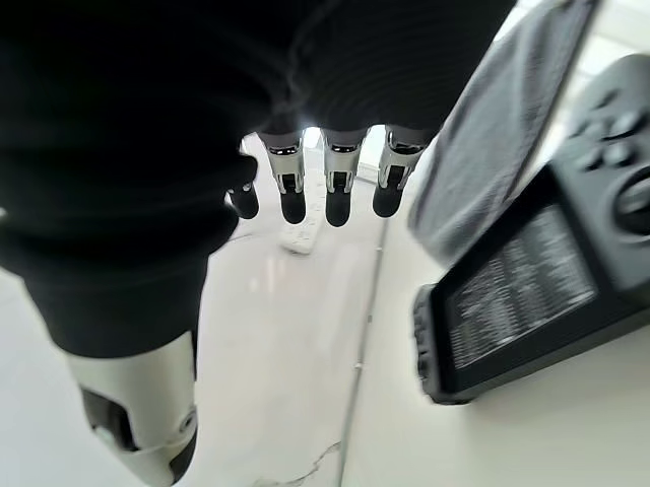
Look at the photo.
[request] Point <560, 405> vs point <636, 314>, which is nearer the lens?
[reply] Point <636, 314> is closest.
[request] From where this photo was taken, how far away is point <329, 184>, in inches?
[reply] Depth: 6.2 inches.
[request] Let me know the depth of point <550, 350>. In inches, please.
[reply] Depth: 5.7 inches.
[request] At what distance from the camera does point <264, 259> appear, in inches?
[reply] That's 24.5 inches.
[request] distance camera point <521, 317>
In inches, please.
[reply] Roughly 6.7 inches from the viewpoint.
